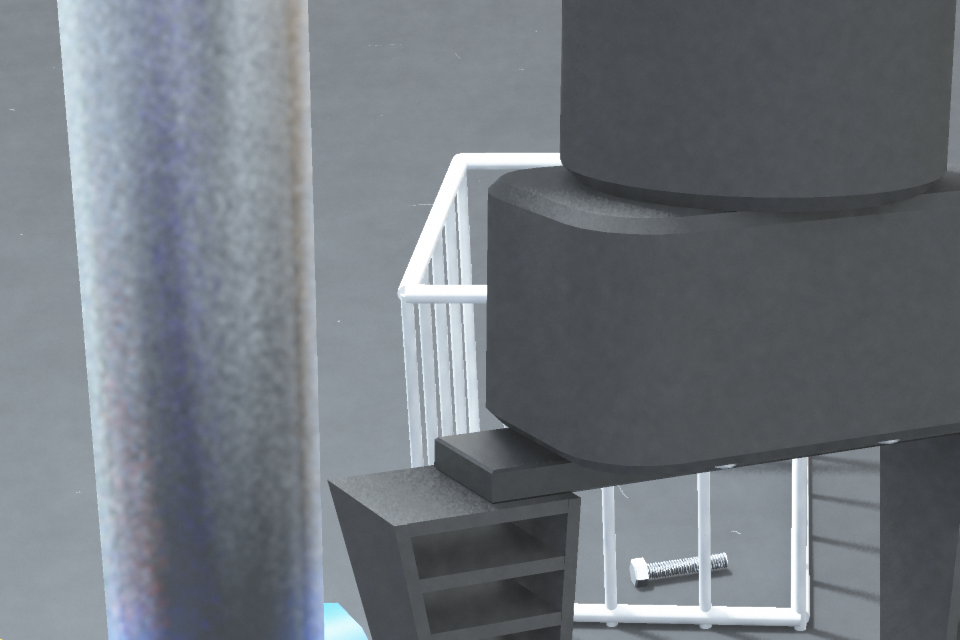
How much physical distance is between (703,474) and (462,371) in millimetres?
197

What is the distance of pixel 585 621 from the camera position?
1.153 meters

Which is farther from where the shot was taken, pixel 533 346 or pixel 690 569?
pixel 690 569

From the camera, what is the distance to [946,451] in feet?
1.457

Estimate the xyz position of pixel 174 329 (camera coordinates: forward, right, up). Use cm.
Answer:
(62.7, -8.1, -0.3)

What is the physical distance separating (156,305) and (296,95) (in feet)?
0.218

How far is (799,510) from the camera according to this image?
111.6 cm

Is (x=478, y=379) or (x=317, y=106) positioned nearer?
(x=478, y=379)

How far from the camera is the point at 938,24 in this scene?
0.394 m

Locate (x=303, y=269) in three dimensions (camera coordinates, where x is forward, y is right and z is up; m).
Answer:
(0.641, -0.048, 0.014)

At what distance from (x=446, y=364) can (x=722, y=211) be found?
82.8 cm

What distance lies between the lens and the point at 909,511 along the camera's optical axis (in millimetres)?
456

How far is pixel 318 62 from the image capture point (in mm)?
2085

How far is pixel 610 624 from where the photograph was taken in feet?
3.780

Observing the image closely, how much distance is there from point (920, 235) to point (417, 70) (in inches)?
65.33

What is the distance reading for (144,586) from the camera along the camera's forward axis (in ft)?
2.206

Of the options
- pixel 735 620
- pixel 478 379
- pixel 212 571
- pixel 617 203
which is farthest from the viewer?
pixel 478 379
